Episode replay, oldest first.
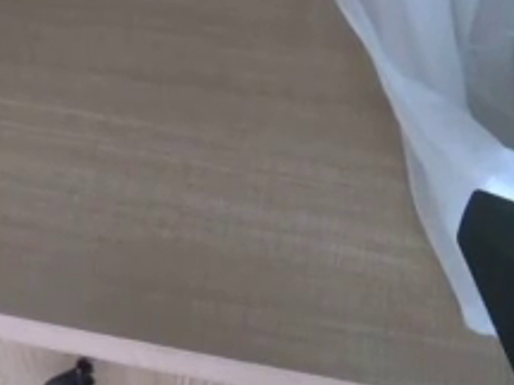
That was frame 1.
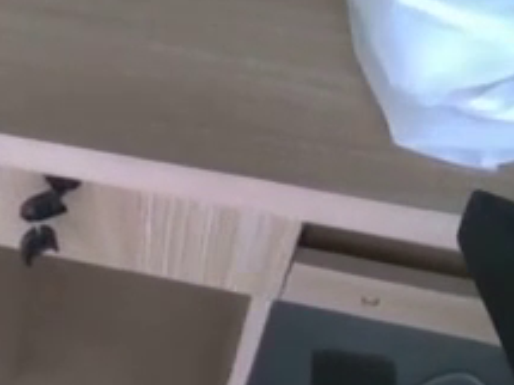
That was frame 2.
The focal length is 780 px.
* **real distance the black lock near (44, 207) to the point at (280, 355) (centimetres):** 72
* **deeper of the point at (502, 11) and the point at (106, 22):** point at (106, 22)
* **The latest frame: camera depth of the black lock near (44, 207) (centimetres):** 44
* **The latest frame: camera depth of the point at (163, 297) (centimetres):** 100
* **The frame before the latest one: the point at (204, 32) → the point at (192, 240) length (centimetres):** 14
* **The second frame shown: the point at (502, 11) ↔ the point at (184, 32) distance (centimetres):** 17
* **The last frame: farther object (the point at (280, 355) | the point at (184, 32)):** point at (280, 355)
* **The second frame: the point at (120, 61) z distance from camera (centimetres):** 44
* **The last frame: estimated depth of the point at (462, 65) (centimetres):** 38
